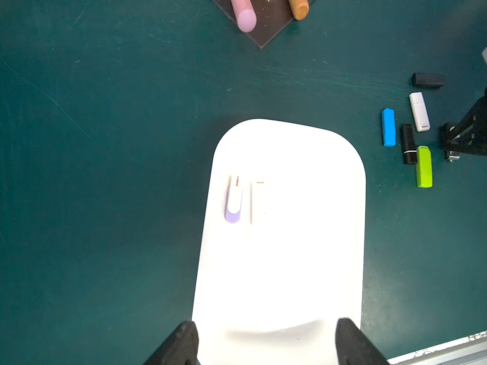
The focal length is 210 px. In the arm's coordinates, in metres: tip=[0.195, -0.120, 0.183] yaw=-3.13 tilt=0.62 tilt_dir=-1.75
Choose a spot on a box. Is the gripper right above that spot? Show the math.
Box: at (280, 276)
Where the gripper would land: (250, 260)
Gap right in the picture ≈ 0.038 m
Gap up in the picture ≈ -0.019 m
Picture right, in the arm's axes = (cos(yaw), sin(yaw)) = (cos(-3.13), sin(-3.13)) = (-1.000, -0.012)
Picture up, in the arm's axes = (-sin(yaw), cos(yaw)) = (0.012, -1.000)
Move = gap right * picture right + gap up * picture up = 0.038 * (-1.000, -0.012) + (-0.019) * (0.012, -1.000) = (-0.038, 0.019) m
Target = tip + move = (0.195, -0.120) + (-0.038, 0.019) = (0.157, -0.101) m
Length of the move = sqrt((-0.038)^2 + 0.019^2) = 0.042 m
Lined up (within 0.02 m)? 0.042 >= 0.02, so no
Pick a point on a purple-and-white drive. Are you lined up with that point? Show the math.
Purple-and-white drive: at (233, 201)
Where the gripper would land: (250, 260)
Gap right in the picture ≈ -0.022 m
Gap up in the picture ≈ 0.068 m
Picture right, in the arm's axes = (cos(yaw), sin(yaw)) = (cos(-3.13), sin(-3.13)) = (-1.000, -0.012)
Picture up, in the arm's axes = (-sin(yaw), cos(yaw)) = (0.012, -1.000)
Move = gap right * picture right + gap up * picture up = -0.022 * (-1.000, -0.012) + 0.068 * (0.012, -1.000) = (0.023, -0.068) m
Target = tip + move = (0.195, -0.120) + (0.023, -0.068) = (0.218, -0.188) m
Length of the move = sqrt(0.023^2 + (-0.068)^2) = 0.072 m
Lined up (within 0.02 m)? 0.072 >= 0.02, so no
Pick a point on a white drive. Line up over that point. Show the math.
White drive: at (259, 201)
Where the gripper would land: (250, 260)
Gap right in the picture ≈ 0.012 m
Gap up in the picture ≈ 0.070 m
Picture right, in the arm's axes = (cos(yaw), sin(yaw)) = (cos(-3.13), sin(-3.13)) = (-1.000, -0.012)
Picture up, in the arm's axes = (-sin(yaw), cos(yaw)) = (0.012, -1.000)
Move = gap right * picture right + gap up * picture up = 0.012 * (-1.000, -0.012) + 0.070 * (0.012, -1.000) = (-0.011, -0.070) m
Target = tip + move = (0.195, -0.120) + (-0.011, -0.070) = (0.184, -0.190) m
Length of the move = sqrt((-0.011)^2 + (-0.070)^2) = 0.071 m
Lined up before the move (within 0.02 m)? 0.071 >= 0.02, so no
